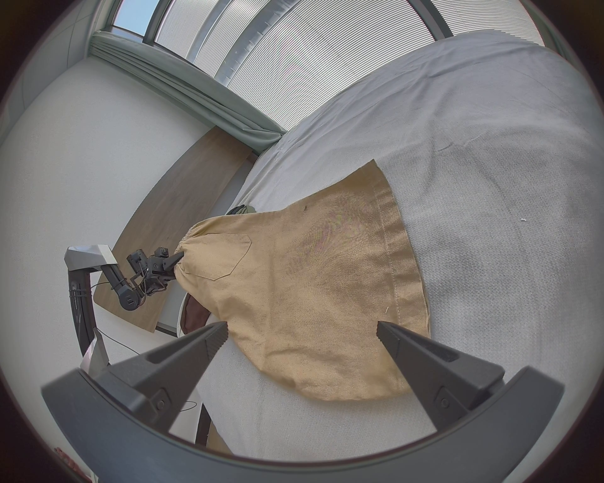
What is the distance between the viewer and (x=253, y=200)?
619mm

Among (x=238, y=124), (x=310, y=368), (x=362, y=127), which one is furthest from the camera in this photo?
(x=238, y=124)

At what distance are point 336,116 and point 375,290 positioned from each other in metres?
0.60

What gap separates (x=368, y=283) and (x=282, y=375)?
12.8 cm

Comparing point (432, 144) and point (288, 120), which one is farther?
point (288, 120)

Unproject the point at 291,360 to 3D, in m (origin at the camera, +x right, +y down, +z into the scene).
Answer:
(-0.010, 0.123, 0.147)

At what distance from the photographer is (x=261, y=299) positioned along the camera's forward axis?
0.23 metres

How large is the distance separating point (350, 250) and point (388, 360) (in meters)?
0.11

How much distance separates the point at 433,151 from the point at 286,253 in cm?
24.7

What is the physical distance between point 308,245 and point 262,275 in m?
0.09

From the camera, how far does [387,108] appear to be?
27.0cm

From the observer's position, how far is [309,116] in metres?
0.91

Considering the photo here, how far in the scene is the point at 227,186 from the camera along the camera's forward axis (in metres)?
1.08

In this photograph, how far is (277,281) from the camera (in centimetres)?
23.4

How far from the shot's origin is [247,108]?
0.95 meters

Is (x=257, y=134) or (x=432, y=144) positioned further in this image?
(x=257, y=134)

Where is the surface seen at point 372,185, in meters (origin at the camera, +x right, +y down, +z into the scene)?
(0.089, -0.070, 0.186)

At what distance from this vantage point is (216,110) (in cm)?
91.2

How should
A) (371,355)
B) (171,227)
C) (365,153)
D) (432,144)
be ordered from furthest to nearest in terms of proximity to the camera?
1. (171,227)
2. (365,153)
3. (432,144)
4. (371,355)

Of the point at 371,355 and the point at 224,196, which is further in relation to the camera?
the point at 224,196

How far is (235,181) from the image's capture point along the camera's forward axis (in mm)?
1121

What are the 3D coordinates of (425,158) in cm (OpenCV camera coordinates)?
(15.0, -10.1, 15.3)

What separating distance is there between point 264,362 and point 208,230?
30.7 cm
